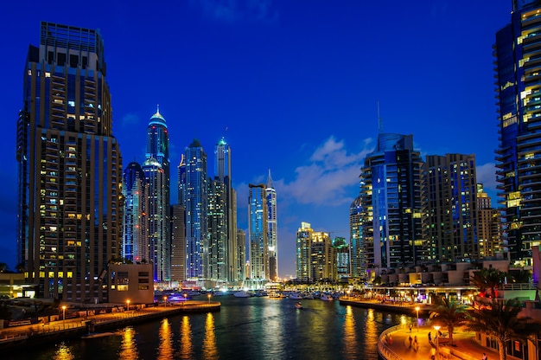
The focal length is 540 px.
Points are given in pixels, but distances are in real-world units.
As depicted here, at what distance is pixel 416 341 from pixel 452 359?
10.6m

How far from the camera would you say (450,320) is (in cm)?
5612

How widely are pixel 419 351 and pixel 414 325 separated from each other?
25495 mm

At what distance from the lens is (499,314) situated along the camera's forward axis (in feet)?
128

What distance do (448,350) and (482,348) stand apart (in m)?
4.51

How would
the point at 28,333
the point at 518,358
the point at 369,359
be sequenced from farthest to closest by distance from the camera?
the point at 28,333 → the point at 369,359 → the point at 518,358

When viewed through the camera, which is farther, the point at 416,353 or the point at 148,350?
the point at 148,350

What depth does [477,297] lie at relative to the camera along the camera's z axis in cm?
6250

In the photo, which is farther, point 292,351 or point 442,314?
point 292,351

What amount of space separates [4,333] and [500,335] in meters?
67.5

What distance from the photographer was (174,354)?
72.4 m

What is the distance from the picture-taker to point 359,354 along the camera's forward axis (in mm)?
69062

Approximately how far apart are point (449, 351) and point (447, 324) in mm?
5971

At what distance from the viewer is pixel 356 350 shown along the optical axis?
7206 cm

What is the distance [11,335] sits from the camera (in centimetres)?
7569

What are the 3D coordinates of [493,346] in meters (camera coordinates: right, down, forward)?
(21.15, 15.75, 50.84)

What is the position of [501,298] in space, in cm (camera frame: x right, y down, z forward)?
(2223, 1143, 5162)

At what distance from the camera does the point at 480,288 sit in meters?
69.8

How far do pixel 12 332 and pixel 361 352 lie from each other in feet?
167

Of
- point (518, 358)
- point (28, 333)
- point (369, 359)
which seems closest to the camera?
point (518, 358)

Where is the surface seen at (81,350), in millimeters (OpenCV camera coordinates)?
(-26421, 23881, 75125)

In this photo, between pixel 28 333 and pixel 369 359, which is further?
pixel 28 333

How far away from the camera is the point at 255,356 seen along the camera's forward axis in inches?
2800
